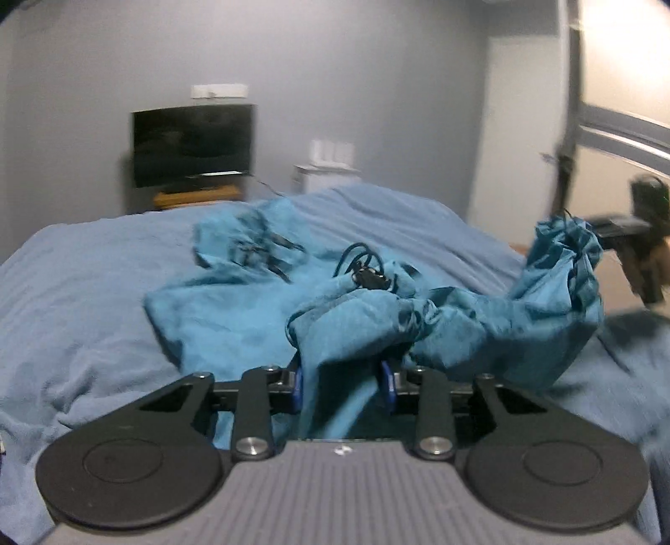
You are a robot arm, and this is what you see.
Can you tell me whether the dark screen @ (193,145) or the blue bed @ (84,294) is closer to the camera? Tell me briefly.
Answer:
The blue bed, it seems.
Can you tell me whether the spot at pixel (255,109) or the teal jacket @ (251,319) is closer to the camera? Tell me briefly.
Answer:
The teal jacket @ (251,319), it seems.
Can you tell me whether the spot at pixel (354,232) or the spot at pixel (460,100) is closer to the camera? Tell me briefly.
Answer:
The spot at pixel (354,232), it seems.
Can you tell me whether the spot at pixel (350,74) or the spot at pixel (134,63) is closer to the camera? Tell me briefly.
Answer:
The spot at pixel (134,63), it seems.
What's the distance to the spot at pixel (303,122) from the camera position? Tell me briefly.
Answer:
About 2.11 metres.
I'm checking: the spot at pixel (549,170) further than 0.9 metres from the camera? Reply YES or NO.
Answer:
YES.
